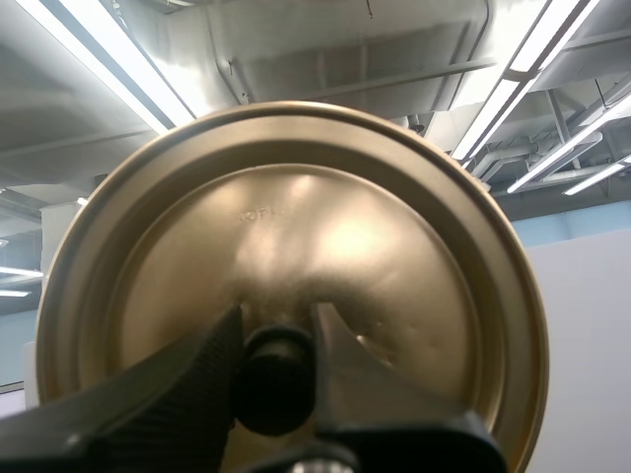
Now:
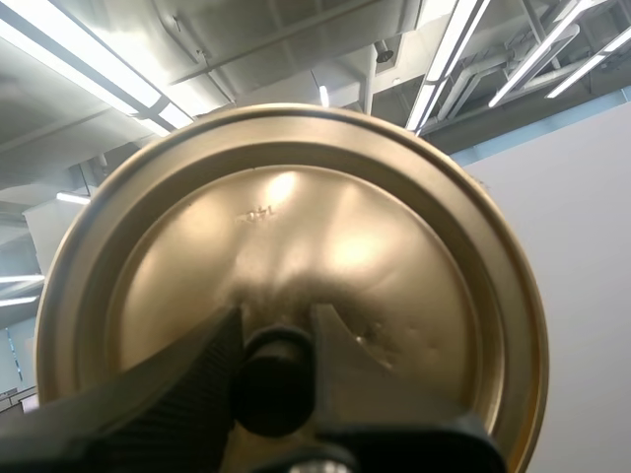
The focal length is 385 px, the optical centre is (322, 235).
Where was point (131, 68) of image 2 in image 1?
[179, 98]
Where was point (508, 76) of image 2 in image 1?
[529, 167]
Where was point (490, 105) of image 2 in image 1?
[508, 191]
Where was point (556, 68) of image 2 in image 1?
[576, 168]
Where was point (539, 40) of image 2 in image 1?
[563, 140]
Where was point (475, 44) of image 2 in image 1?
[502, 133]
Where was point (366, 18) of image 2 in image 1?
[404, 92]
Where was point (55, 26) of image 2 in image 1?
[122, 52]
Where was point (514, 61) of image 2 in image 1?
[536, 155]
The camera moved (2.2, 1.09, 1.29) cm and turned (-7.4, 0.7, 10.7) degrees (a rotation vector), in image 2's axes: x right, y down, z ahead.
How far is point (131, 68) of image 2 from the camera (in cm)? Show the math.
Same point in image 1: (179, 98)
Lens distortion: small
With the camera's turn undone = (179, 98) rotated by (7.4, -0.7, -10.7) degrees = (137, 70)
Disparity in x = 137 − 131 = 6 px, too small to triangulate
Estimated depth ≈ 183.1 cm
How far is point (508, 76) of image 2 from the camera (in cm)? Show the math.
Same point in image 1: (529, 167)
Lens distortion: small
With the camera's turn undone = (529, 167) rotated by (7.4, -0.7, -10.7) degrees = (509, 76)
Disparity in x = 509 − 508 = 1 px, too small to triangulate
Estimated depth ≈ 478.5 cm
